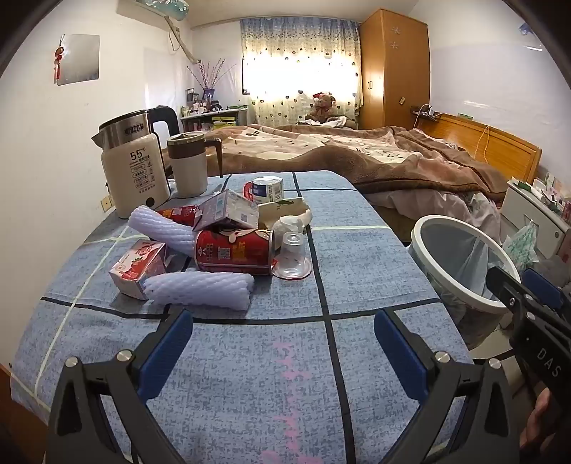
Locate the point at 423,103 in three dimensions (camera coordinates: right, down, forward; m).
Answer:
(1.460, -1.475, 1.557)

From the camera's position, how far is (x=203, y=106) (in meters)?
2.184

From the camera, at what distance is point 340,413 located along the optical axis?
0.404ft

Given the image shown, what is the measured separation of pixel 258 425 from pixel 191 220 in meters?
0.252

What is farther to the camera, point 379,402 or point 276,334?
point 276,334

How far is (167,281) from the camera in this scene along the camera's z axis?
0.192 meters

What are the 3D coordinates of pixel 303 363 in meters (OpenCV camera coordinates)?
(0.018, 0.097, 0.161)

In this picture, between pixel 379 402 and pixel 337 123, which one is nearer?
pixel 379 402

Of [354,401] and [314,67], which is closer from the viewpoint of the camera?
[354,401]

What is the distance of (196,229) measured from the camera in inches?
10.22

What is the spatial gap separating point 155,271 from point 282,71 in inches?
114.45

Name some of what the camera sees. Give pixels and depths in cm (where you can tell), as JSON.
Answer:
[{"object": "clear plastic cup", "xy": [293, 259]}, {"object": "small pink juice carton", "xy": [137, 268], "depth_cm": 21.4}, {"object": "brown lid", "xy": [187, 148], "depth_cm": 38.6}, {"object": "bright curtained window", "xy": [300, 68]}, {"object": "white foam net sleeve", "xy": [202, 289]}, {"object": "brown blanket", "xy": [357, 154], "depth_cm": 71.0}]

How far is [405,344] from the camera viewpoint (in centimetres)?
7.4

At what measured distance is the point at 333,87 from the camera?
2.189 m

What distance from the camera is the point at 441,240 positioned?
363 mm

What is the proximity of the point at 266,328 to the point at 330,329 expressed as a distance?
58 mm

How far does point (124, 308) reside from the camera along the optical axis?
0.201 meters

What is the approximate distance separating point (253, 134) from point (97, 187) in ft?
3.981
